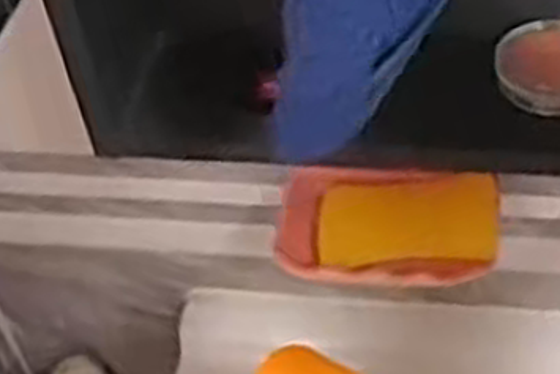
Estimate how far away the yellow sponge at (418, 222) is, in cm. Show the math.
Edges: (316, 225), (500, 218)
True span ≈ 10.9 cm
Apparent span = sqrt((500 - 316)^2 + (225 - 218)^2) = 184 px
Focal length ≈ 1180 px
Depth = focal length * true span / apparent span = 1180 * 10.9 / 184 = 69.9 cm
